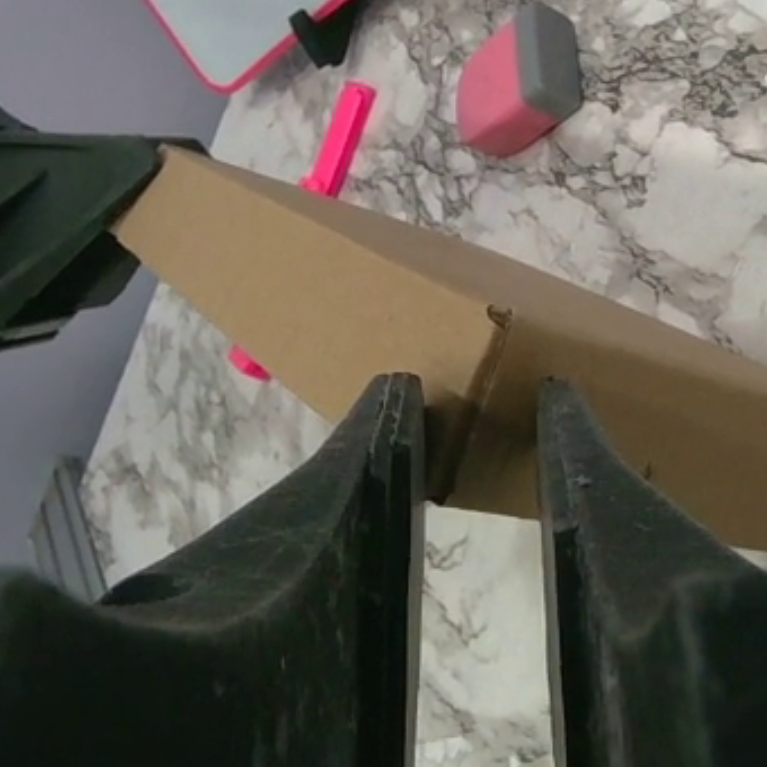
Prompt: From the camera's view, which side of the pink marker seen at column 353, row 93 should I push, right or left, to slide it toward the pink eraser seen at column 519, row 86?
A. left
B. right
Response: A.

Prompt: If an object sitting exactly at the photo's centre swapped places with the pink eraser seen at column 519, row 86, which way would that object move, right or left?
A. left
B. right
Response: B.

